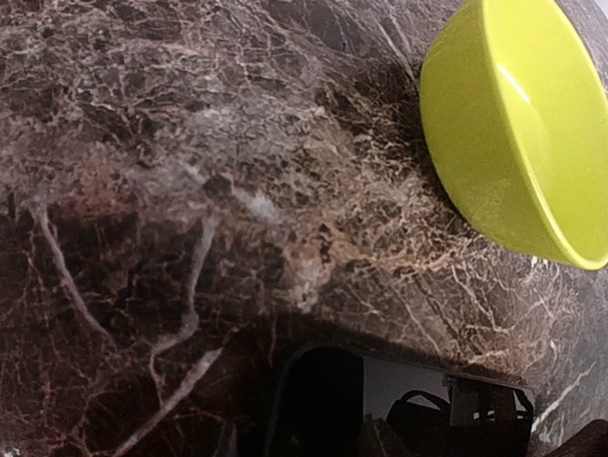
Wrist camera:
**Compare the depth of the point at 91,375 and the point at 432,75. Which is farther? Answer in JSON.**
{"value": "point at 432,75"}

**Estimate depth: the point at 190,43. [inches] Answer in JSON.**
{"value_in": 4.0}

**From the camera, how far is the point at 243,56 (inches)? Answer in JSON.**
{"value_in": 4.3}

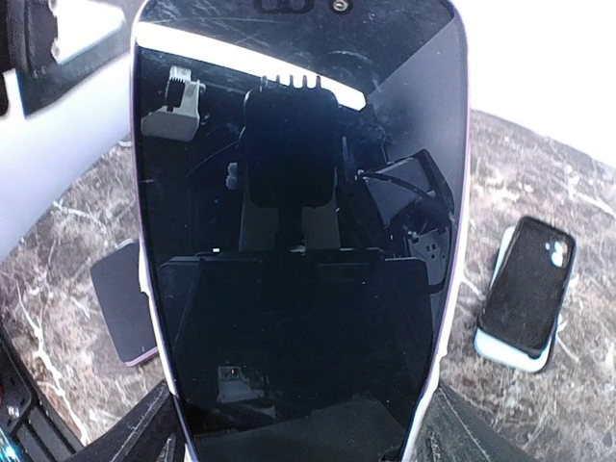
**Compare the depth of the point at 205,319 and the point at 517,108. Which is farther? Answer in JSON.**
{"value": "point at 517,108"}

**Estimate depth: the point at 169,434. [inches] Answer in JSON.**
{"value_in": 3.2}

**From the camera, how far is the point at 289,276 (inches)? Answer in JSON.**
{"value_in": 2.7}

